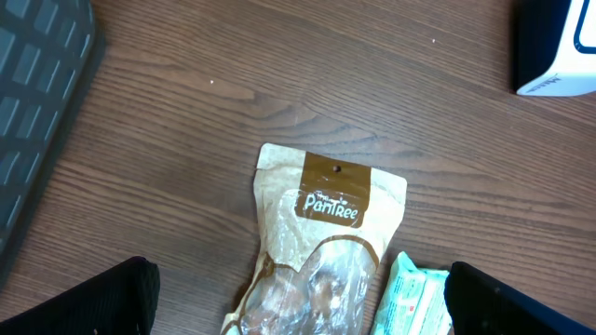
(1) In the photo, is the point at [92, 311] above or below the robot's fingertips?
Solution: below
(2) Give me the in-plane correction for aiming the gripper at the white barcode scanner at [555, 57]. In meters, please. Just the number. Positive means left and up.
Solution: (-0.237, 0.043)
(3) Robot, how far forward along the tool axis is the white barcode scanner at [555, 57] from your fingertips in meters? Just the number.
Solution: 0.223
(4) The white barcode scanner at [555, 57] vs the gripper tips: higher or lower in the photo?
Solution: higher
